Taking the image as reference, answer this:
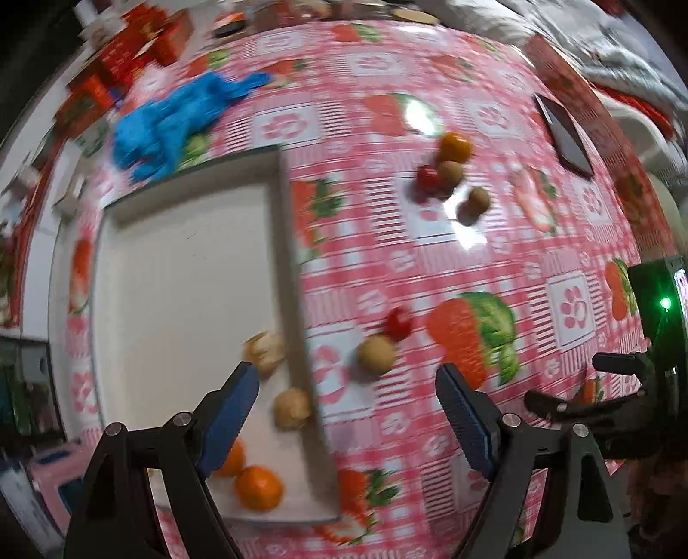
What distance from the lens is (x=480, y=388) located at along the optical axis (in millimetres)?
185

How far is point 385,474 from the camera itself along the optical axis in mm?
172

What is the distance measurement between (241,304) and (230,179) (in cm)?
11.6

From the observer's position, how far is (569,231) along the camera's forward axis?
214mm

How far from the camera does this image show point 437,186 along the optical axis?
8.07 inches

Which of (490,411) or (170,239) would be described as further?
(170,239)

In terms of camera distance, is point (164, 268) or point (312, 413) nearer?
point (312, 413)

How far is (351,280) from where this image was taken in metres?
0.202

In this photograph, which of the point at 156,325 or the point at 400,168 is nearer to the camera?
the point at 156,325

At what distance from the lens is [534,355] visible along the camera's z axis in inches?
7.47

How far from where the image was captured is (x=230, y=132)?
233 millimetres

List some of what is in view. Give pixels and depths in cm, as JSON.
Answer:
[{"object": "white tray", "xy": [181, 275], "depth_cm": 19.8}, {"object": "round tan fruit", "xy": [377, 354], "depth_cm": 17.1}, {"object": "small red tomato", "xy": [399, 324], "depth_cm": 18.0}, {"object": "crumpled blue cloth", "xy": [172, 125], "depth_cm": 20.1}]

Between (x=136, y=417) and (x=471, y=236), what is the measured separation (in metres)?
0.354

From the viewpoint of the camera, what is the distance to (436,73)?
25.9 cm

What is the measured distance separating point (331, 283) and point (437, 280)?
3.29 inches

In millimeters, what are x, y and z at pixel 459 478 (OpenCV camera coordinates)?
(96, 156, 170)

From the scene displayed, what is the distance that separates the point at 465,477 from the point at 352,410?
0.395ft

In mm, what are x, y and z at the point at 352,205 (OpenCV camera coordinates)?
(5, -74, 214)
